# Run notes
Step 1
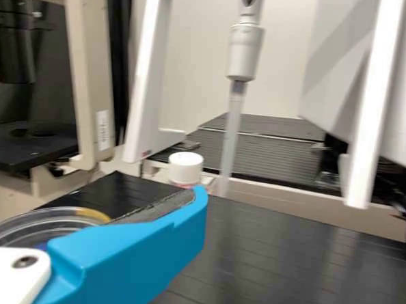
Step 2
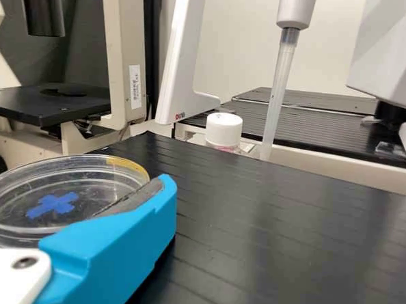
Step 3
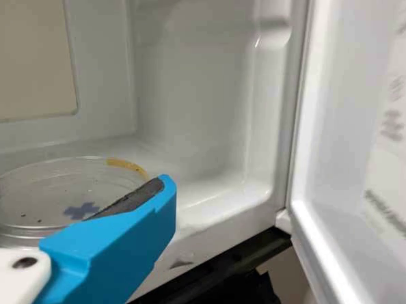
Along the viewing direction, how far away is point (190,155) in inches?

13.8

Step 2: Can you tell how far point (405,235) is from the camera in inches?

7.3

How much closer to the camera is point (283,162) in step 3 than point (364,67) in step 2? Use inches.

10.4

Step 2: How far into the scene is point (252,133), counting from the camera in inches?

17.4

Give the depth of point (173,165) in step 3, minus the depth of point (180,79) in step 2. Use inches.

-4.8

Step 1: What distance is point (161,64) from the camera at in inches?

20.1

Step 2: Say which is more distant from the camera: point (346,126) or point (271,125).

point (346,126)

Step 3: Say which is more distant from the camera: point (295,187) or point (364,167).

point (295,187)

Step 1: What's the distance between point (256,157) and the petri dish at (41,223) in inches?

14.7

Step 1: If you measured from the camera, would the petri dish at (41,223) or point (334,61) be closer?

petri dish at (41,223)

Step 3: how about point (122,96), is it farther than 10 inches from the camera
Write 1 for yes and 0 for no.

1

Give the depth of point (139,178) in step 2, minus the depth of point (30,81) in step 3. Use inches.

-6.4

